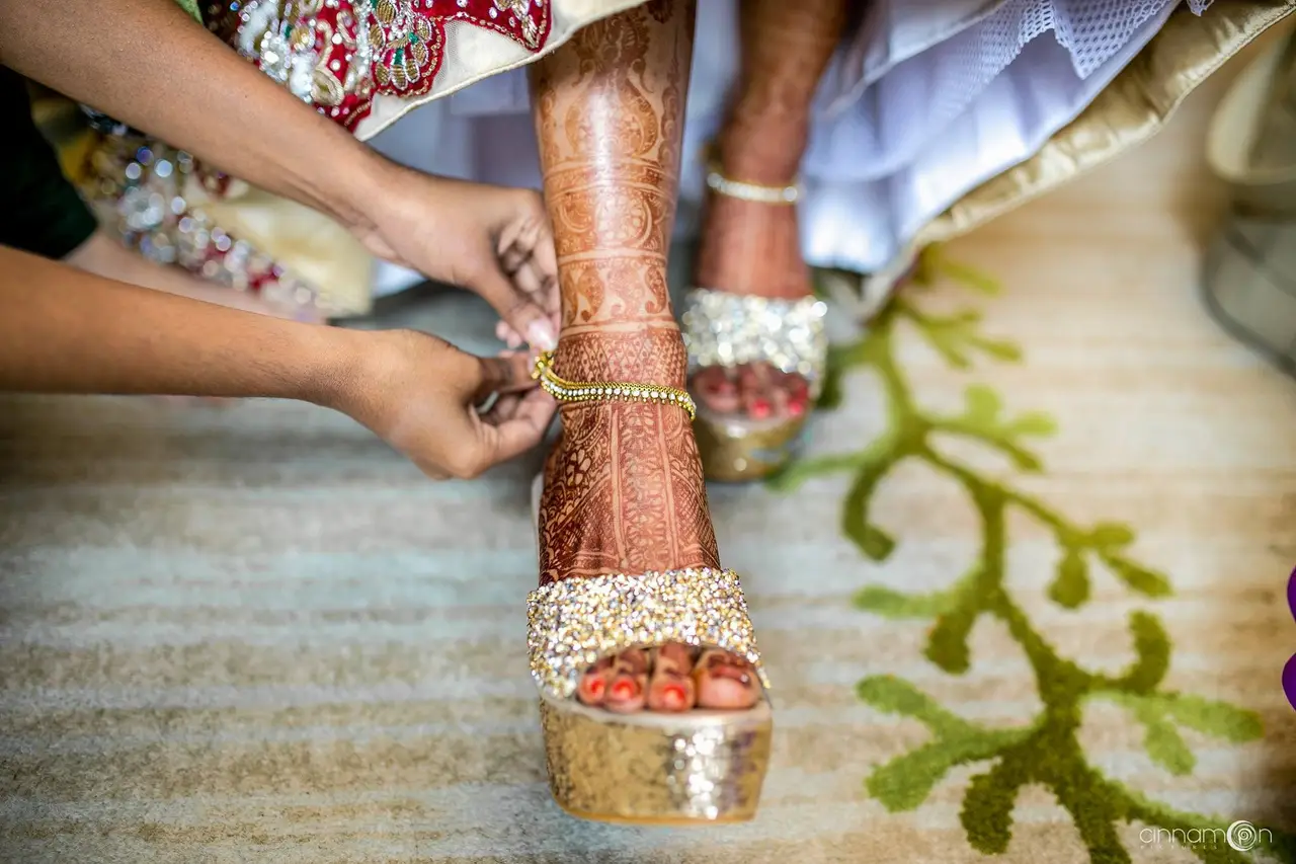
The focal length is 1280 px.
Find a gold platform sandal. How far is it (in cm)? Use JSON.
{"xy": [644, 619], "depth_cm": 52.0}
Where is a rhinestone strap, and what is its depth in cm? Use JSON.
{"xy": [633, 619], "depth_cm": 52.0}
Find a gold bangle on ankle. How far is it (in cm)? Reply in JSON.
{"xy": [606, 389], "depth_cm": 58.4}
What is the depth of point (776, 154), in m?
0.77
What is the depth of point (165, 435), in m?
0.73
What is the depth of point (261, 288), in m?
0.75
